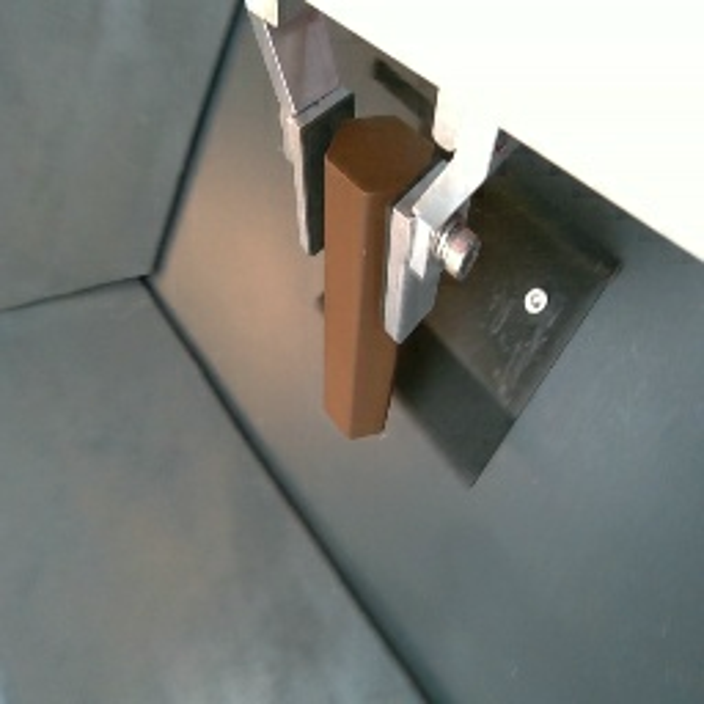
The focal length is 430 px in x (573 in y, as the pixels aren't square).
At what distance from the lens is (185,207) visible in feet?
1.199

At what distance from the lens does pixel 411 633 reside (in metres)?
0.289

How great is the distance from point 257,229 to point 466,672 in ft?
0.889

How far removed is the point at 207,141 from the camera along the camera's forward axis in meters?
0.345

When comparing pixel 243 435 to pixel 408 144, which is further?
pixel 243 435

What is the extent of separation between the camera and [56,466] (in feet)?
1.103

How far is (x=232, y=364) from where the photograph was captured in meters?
0.353

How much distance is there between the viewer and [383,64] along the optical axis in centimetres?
19.1

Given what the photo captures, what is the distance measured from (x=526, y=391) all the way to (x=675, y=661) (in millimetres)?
121

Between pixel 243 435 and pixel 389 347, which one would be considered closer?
pixel 389 347

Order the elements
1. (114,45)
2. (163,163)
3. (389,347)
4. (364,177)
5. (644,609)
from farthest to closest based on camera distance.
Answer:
(163,163) → (114,45) → (644,609) → (389,347) → (364,177)

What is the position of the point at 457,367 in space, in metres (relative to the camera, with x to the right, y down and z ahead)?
(0.065, 0.007, 0.247)

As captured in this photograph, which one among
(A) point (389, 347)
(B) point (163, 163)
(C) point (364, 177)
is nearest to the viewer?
(C) point (364, 177)

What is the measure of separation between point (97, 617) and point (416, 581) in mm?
222

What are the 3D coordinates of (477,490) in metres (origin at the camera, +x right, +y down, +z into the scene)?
(0.080, 0.063, 0.257)

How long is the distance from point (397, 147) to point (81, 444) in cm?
32.5

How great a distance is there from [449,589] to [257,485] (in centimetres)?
14.9

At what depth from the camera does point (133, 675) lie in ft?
0.933

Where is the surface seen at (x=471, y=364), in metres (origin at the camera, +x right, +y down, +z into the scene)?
(0.073, 0.005, 0.245)

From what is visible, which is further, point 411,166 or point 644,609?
point 644,609

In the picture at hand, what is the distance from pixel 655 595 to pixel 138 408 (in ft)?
1.177

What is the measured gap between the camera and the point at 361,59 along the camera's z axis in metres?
0.270

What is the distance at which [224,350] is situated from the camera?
356mm
